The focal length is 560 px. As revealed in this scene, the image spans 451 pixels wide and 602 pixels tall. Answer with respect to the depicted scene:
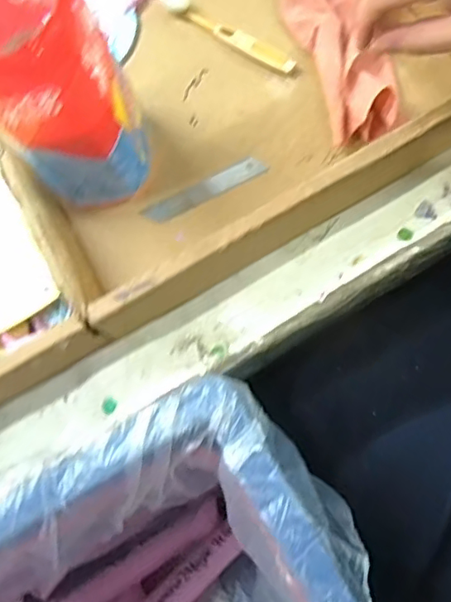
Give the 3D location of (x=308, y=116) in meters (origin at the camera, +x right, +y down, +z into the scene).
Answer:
(0.065, -0.147, 0.428)

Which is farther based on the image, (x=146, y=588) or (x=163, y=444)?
(x=146, y=588)

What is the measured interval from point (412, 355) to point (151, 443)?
0.264 meters

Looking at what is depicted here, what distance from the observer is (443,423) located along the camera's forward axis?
1.524 feet

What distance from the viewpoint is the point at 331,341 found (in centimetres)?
51.1

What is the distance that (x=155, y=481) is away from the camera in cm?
38.3

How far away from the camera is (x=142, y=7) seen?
485 mm

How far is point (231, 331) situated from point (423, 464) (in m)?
0.198

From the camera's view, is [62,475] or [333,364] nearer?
[62,475]

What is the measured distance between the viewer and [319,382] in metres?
0.497

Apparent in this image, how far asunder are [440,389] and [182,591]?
37.1cm

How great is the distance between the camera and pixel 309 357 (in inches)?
19.81

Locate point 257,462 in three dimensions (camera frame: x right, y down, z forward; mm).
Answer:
(21, 96, 353)

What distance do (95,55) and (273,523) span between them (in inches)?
11.49

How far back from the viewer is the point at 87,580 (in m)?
0.670

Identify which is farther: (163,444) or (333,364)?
(333,364)

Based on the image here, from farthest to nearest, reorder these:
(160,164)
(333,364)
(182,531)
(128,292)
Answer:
(182,531)
(333,364)
(160,164)
(128,292)

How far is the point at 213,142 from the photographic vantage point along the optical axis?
43.9 cm

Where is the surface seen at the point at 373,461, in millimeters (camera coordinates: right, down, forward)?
(123, 131, 470)

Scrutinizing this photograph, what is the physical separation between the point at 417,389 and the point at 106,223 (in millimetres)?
301

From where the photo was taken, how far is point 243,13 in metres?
0.461

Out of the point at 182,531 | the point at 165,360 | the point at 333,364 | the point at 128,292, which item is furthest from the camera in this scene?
the point at 182,531

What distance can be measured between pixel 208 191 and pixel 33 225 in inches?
4.98
